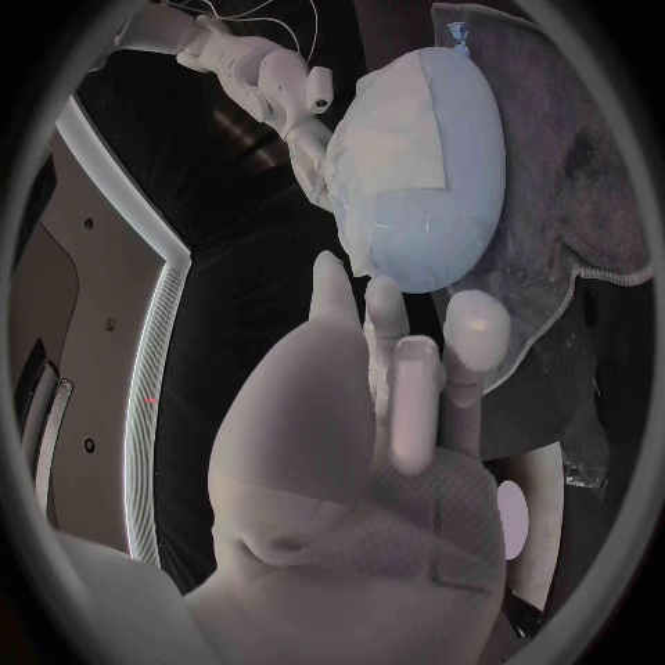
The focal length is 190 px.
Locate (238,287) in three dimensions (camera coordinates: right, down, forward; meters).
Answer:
(-0.568, -0.223, 1.023)

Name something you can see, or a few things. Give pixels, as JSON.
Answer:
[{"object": "balloon", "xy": [431, 236]}]

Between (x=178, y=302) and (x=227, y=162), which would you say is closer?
(x=227, y=162)

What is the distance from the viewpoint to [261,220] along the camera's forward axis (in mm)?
1119

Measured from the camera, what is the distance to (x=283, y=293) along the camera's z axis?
2.971 feet

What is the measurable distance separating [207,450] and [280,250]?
38.17 inches

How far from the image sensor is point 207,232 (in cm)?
122.8

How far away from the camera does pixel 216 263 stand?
1.175 metres

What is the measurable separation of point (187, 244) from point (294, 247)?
3.666ft

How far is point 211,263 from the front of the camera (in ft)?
3.940

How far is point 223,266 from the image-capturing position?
3.725 feet

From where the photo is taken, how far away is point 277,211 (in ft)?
3.596

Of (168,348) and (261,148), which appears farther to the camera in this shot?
(168,348)

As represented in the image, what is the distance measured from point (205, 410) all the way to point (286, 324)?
0.612 meters

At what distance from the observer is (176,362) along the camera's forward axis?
1.051 meters

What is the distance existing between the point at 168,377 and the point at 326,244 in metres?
1.320

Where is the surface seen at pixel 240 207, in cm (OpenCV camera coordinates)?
(-66.8, -72.0, 112.4)
